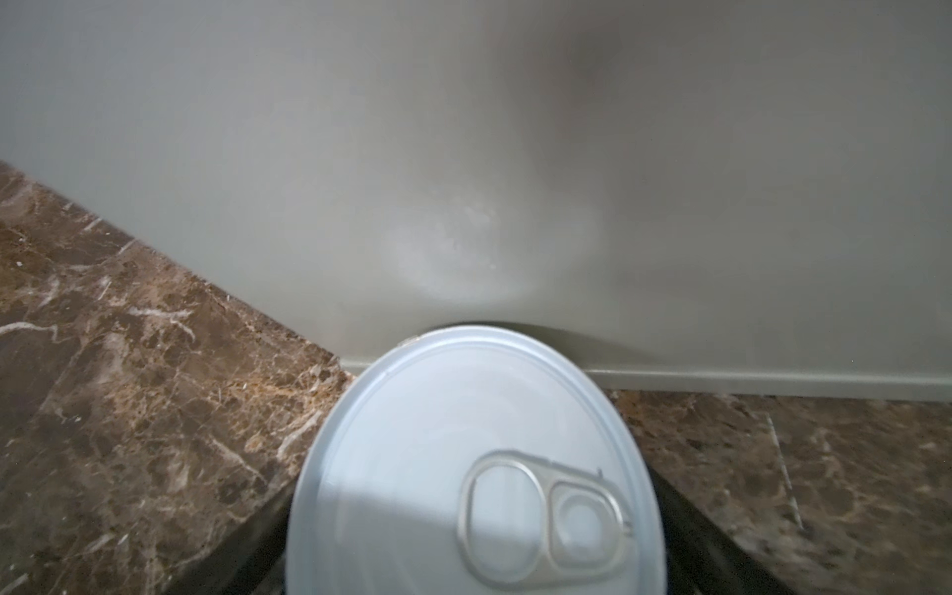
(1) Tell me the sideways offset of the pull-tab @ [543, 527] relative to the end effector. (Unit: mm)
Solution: Right by 14mm
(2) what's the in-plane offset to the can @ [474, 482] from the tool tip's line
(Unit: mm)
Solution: Right by 1mm and up by 23mm
